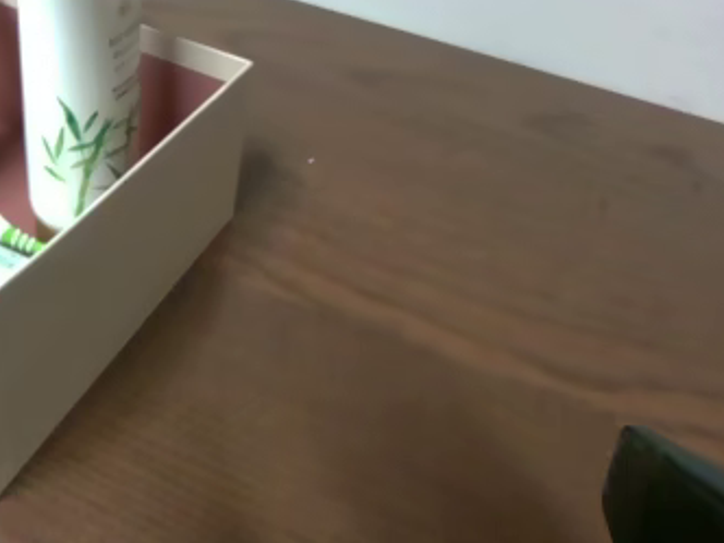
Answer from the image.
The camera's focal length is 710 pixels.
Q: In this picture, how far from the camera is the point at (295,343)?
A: Relative to the camera, the point at (295,343) sits at a depth of 12.8 in.
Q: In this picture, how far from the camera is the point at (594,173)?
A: Relative to the camera, the point at (594,173) sits at a depth of 19.6 in.
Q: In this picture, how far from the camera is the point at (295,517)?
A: Relative to the camera, the point at (295,517) sits at a depth of 10.4 in.
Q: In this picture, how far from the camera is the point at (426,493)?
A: Relative to the camera, the point at (426,493) sits at a depth of 11.3 in.
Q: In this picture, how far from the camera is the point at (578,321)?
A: Relative to the camera, the point at (578,321) sits at a depth of 15.0 in.
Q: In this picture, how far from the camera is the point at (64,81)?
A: Relative to the camera, the point at (64,81) sits at a depth of 9.8 in.
